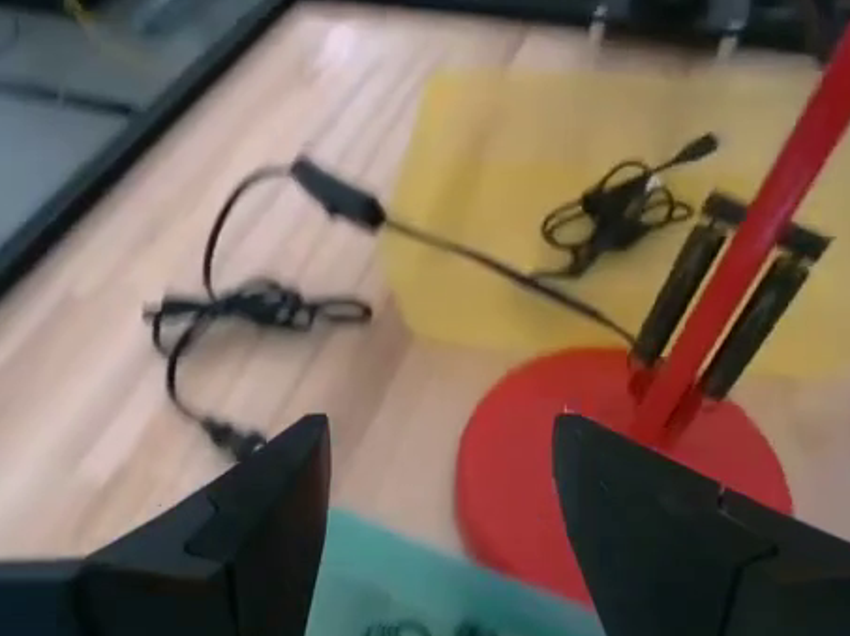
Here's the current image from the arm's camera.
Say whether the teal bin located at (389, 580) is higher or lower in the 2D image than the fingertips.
lower
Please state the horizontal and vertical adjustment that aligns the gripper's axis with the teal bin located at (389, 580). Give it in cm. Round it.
1 cm left, then 14 cm down
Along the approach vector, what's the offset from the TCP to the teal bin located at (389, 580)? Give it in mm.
about 119 mm
